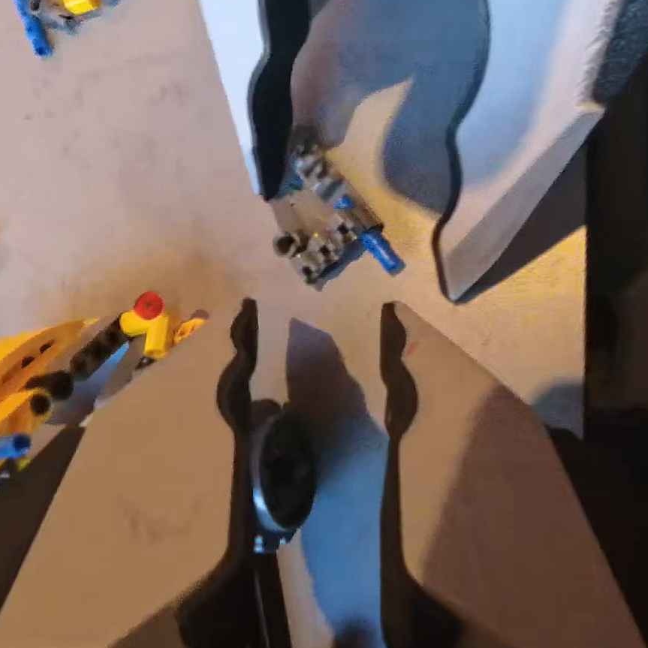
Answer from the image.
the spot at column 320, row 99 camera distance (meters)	0.176
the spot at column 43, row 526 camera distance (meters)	0.075
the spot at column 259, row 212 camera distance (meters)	0.183
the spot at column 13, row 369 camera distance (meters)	0.148
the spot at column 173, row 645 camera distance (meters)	0.065
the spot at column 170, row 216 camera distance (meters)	0.194
